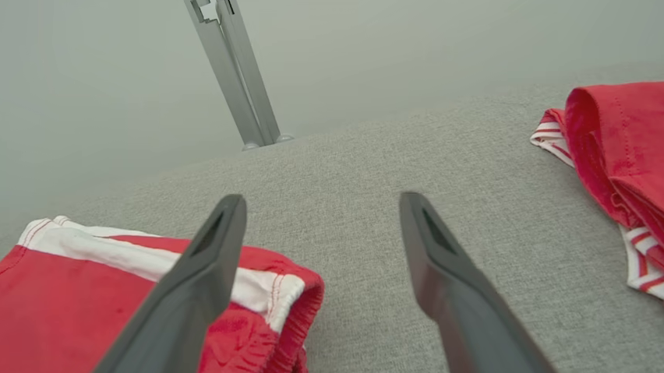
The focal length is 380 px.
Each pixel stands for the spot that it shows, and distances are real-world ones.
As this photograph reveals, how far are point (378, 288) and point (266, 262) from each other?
0.222ft

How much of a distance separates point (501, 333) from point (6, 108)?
35.17 inches

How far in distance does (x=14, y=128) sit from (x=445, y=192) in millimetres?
817

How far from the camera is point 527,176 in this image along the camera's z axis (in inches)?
10.53

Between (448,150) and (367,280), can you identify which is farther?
(448,150)

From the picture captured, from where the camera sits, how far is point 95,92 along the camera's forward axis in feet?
2.160

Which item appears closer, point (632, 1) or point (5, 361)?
point (5, 361)

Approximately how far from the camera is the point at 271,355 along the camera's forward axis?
15.7cm

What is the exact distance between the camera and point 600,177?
234 mm

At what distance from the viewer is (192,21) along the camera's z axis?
603 millimetres

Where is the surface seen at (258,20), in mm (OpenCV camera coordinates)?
(-120, -270, 608)

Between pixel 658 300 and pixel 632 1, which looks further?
pixel 632 1

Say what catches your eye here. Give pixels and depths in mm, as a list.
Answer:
- garment [44, 316]: 241 mm
- metal post [216, 19]: 604 mm

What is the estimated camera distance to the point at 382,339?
192 mm

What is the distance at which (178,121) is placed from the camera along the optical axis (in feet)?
2.288

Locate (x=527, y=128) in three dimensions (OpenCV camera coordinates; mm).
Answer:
(159, -47, 321)

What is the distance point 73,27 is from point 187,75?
0.646 ft

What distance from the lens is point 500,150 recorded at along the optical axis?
0.300 meters
